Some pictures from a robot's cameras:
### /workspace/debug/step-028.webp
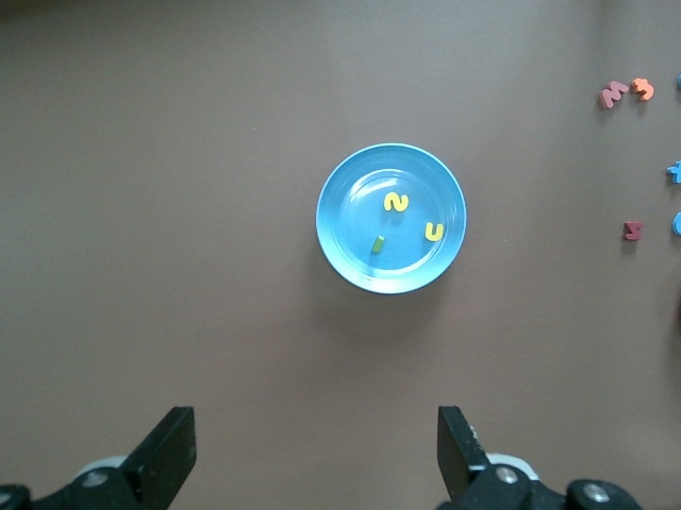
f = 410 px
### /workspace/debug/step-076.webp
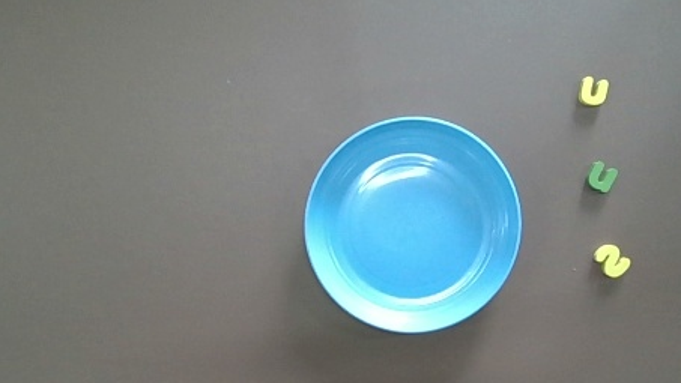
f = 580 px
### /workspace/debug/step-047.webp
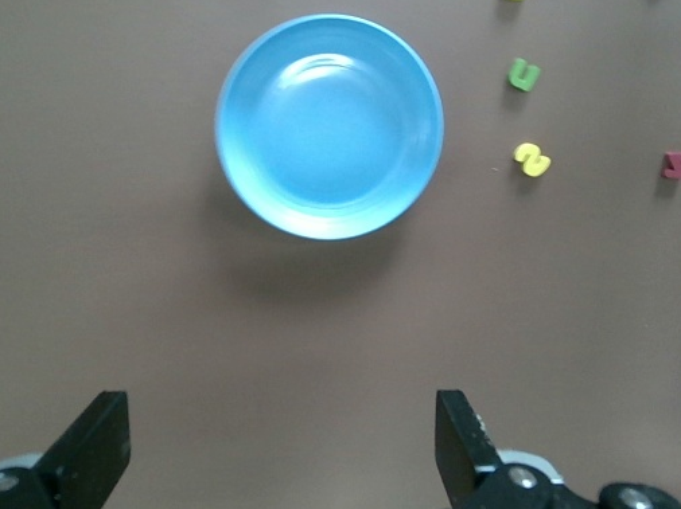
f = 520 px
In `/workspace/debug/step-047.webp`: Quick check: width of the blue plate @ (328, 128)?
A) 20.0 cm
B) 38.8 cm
A) 20.0 cm

